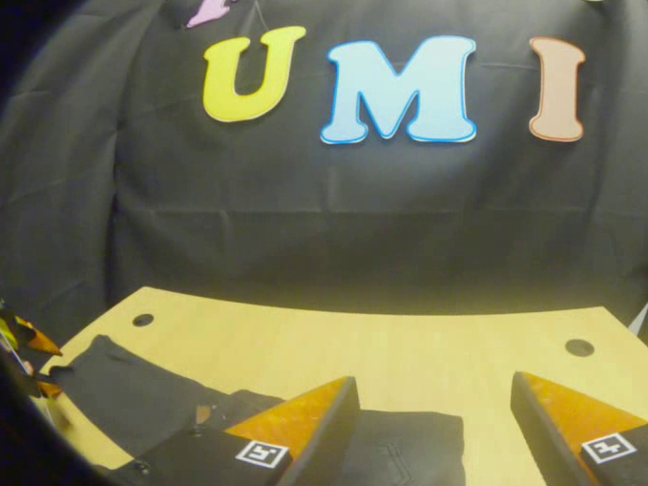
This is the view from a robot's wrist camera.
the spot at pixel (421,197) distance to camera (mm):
657
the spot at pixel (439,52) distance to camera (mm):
554
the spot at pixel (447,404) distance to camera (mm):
354
